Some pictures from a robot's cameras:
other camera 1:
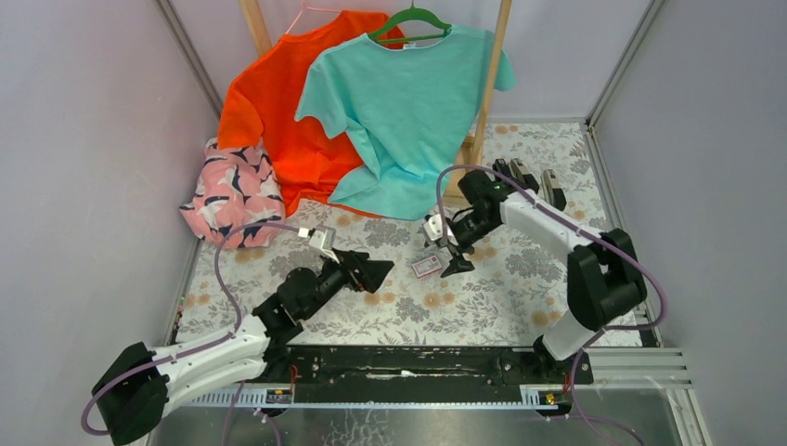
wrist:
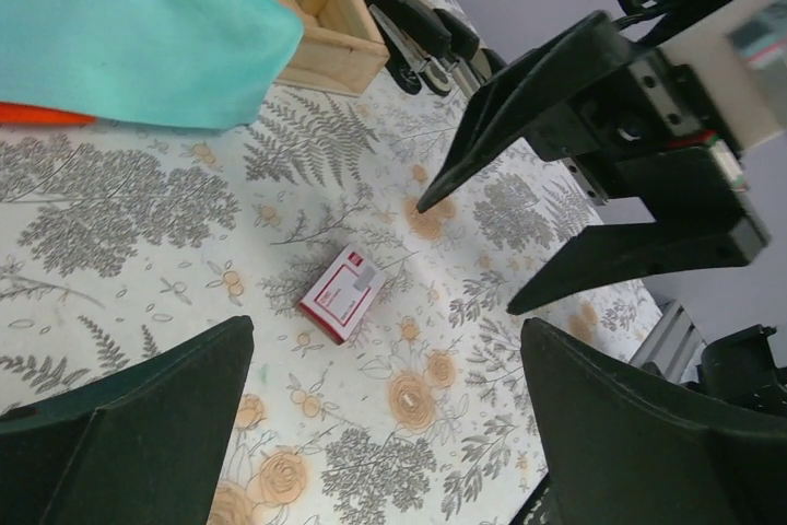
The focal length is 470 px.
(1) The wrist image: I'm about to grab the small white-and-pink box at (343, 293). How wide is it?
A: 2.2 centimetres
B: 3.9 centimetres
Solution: B
